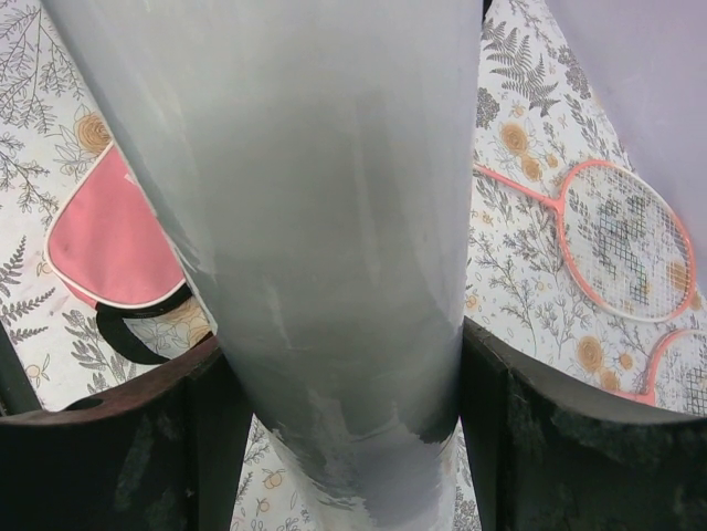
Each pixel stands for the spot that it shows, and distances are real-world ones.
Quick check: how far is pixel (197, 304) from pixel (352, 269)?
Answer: ~30.2 centimeters.
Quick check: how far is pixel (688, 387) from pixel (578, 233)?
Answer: ~23.5 centimeters.
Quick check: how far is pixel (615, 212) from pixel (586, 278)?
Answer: ~11.2 centimeters.
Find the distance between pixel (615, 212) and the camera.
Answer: ~54.6 centimeters.
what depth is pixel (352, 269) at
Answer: ~7.2 centimeters.
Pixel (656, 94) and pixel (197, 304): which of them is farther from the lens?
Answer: Pixel (656, 94).
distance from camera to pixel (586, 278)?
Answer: ~50.3 centimeters.
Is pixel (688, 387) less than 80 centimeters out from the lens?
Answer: Yes.
